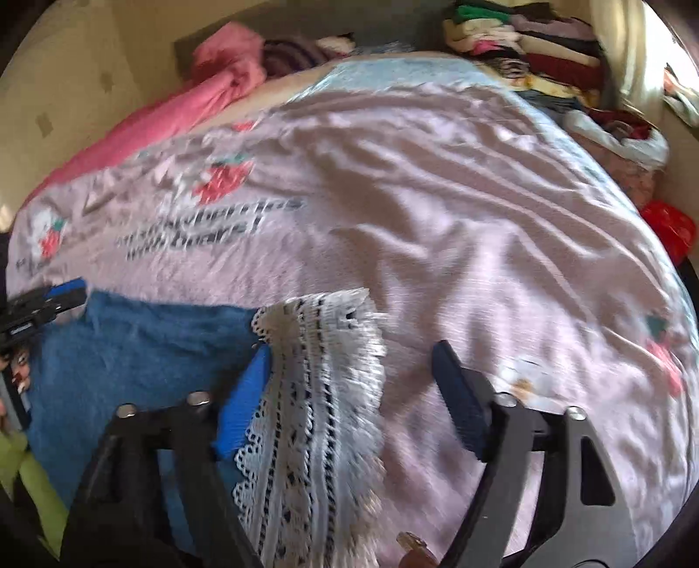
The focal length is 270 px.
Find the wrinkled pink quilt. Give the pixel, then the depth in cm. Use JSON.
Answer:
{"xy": [459, 219], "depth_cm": 16.7}

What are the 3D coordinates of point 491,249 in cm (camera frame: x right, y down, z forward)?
(8.4, -1.7, 14.2)

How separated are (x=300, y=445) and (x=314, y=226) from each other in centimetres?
15.8

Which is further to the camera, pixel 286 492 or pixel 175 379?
pixel 175 379

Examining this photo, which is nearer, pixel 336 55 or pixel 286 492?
pixel 286 492

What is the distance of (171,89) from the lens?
1590 millimetres

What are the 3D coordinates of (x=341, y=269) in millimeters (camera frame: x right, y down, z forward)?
(-5, -5, 168)

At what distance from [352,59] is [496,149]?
125.3 cm

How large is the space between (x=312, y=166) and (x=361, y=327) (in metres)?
0.214

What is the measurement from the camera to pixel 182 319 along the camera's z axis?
14.9cm

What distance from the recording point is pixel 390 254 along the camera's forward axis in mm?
159

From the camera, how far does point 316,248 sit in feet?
0.619

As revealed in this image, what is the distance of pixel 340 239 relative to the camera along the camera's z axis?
7.38 inches

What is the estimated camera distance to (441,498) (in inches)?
3.16

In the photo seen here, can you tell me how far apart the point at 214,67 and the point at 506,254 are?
1239mm

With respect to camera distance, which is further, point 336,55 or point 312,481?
point 336,55

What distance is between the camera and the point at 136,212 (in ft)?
0.965

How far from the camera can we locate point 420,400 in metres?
0.108
